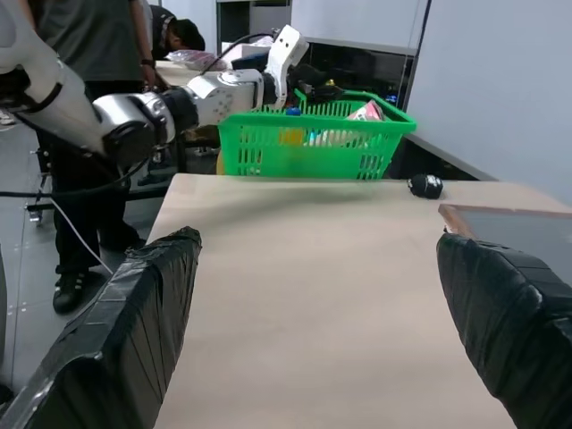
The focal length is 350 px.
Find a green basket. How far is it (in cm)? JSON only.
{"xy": [266, 143], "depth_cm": 61.9}
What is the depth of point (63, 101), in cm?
32.8
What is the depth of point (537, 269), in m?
0.070
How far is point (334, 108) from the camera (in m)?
0.786
